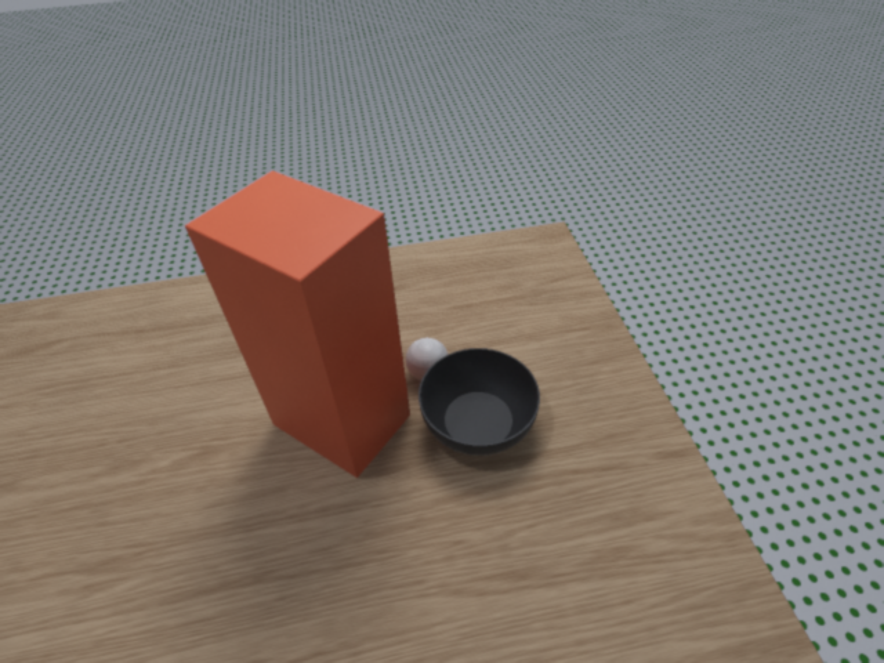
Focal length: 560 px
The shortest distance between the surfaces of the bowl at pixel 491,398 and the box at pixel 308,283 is 1.1 centimetres.
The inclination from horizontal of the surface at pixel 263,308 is 90 degrees.
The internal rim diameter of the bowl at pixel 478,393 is 10.4 centimetres.
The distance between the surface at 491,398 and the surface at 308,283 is 26.0 centimetres.
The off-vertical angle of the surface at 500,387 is 47 degrees.
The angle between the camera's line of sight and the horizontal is 46 degrees.
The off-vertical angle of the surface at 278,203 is 90 degrees.
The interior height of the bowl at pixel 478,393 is 4.0 centimetres.
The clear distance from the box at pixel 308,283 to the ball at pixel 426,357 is 3.0 centimetres.
